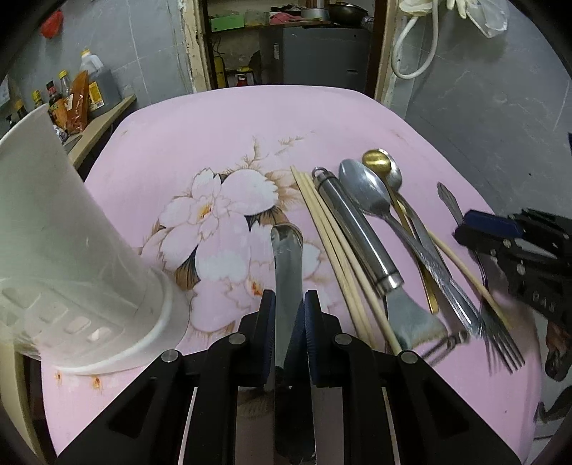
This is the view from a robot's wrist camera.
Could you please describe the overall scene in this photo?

A robot gripper reaches over a pale pink surface decorated with a floral print, where spoons, wooden sticks and other utensils are laid out. A large white object stands on the left, and part of another black mechanical device is visible on the right. Bottles and a doorway can be seen in the background.

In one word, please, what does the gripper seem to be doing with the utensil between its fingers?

Grasping

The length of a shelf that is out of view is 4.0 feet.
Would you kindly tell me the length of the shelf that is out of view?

4.0 feet

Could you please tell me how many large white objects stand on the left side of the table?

Just one

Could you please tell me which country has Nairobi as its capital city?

Nairobi is the capital city of Kenya.

From this vantage point, how far off is the metal utensil handle near column 286, row 272? Tell me briefly.

Estimated at 0.133 m.

